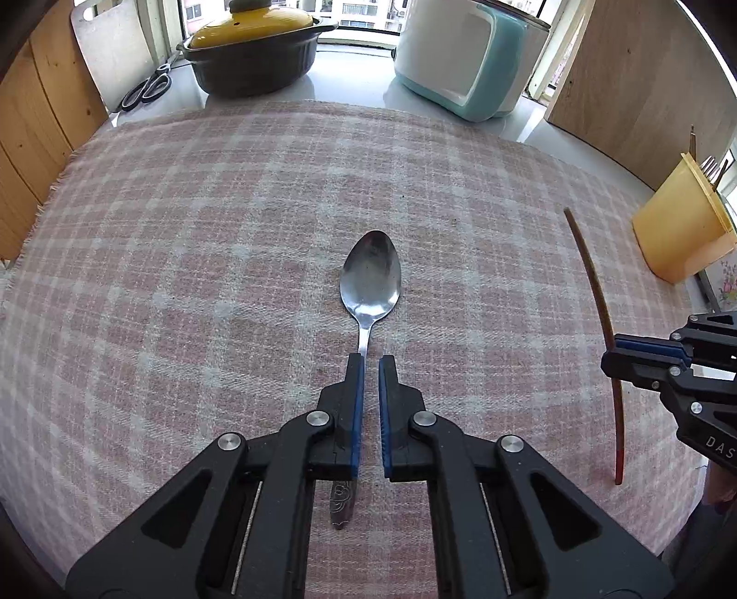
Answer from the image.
Between point x=360, y=367 and point x=433, y=374, the one that lies farther from the camera is point x=433, y=374.
Point x=400, y=314 lies at roughly 0.159 m from the camera.
The distance between the lens and point x=369, y=254 is 0.161 m.
Measured in 3D, the distance from point x=344, y=449 to point x=369, y=254 is 0.112 m.
Looking at point x=344, y=449 and point x=195, y=368, the camera sits closer to point x=344, y=449.
